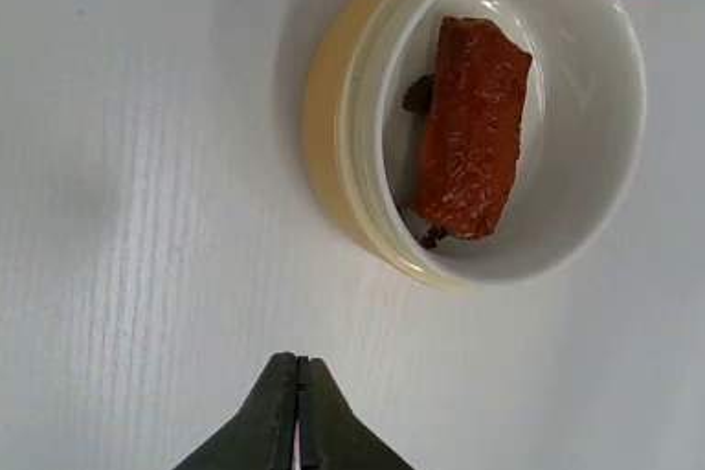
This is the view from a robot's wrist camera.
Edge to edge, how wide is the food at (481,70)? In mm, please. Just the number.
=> 32
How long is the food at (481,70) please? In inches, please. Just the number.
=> 2.8
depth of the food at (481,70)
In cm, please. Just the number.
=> 23.6
